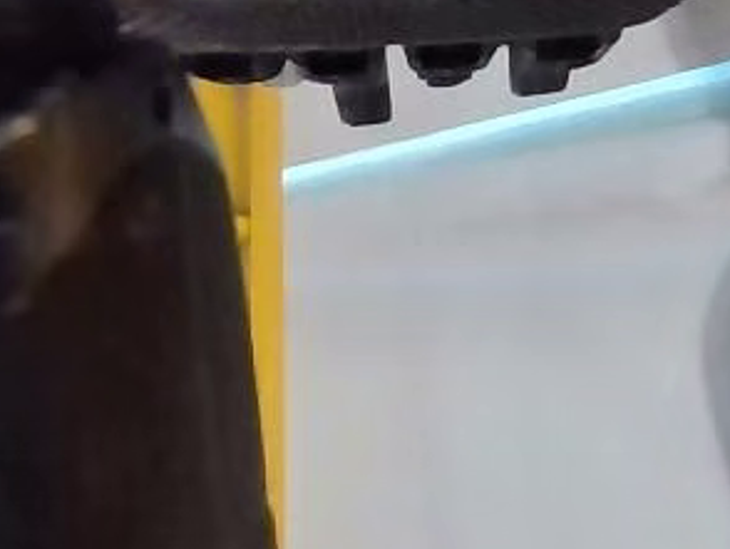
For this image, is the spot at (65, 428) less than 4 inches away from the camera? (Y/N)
Y
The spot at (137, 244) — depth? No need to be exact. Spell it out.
Two inches
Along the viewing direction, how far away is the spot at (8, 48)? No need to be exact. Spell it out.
Two inches
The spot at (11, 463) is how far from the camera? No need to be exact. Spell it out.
Two inches
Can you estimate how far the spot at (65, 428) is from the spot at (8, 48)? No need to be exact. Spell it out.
One inch
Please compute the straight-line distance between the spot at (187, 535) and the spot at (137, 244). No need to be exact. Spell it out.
One inch
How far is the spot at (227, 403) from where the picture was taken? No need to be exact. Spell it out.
Three inches
